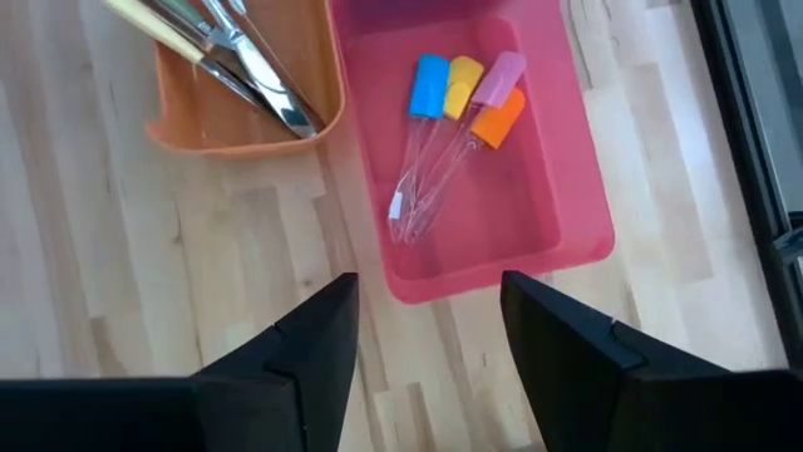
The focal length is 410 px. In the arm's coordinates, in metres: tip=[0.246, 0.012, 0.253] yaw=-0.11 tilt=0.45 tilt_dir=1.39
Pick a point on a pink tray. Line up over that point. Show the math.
Pink tray: at (551, 188)
Going straight down, the gripper lands at: (402, 268)
Offset right in the picture ≈ 0.143 m
Offset up in the picture ≈ 0.075 m
Picture right, in the arm's axes = (cos(yaw), sin(yaw)) = (cos(-0.11), sin(-0.11)) = (0.994, -0.110)
Picture up, in the arm's axes = (-sin(yaw), cos(yaw)) = (0.110, 0.994)
Move = offset right * picture right + offset up * picture up = 0.143 * (0.994, -0.110) + 0.075 * (0.110, 0.994) = (0.150, 0.059) m
New position = tip + move = (0.246, 0.012) + (0.150, 0.059) = (0.396, 0.071) m
Distance to move = sqrt(0.150^2 + 0.059^2) = 0.161 m
Already lined up (within 0.02 m)? 0.161 >= 0.02, so no
